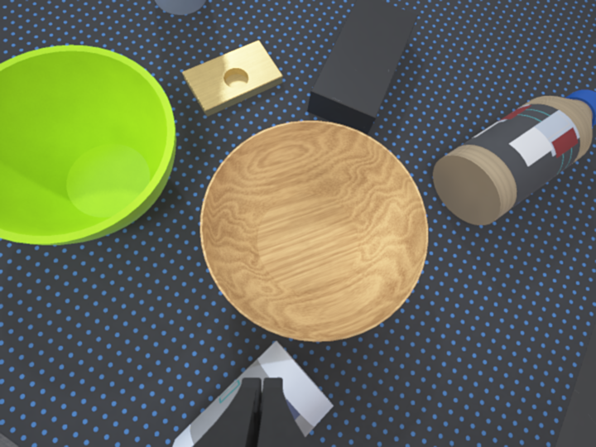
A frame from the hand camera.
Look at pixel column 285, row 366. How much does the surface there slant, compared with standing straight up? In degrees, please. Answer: 60
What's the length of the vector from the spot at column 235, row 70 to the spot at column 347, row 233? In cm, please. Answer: 16.2
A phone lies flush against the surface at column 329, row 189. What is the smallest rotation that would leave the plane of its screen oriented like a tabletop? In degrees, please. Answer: 43
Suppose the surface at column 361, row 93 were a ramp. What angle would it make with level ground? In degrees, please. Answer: 0
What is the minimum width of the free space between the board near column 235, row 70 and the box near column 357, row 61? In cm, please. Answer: 3.0
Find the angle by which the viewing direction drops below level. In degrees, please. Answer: 73
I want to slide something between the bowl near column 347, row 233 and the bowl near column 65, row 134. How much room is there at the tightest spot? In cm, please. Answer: 2.4
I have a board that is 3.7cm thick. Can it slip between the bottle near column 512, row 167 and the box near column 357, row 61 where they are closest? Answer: yes
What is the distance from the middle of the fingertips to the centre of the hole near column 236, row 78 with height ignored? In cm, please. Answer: 21.8
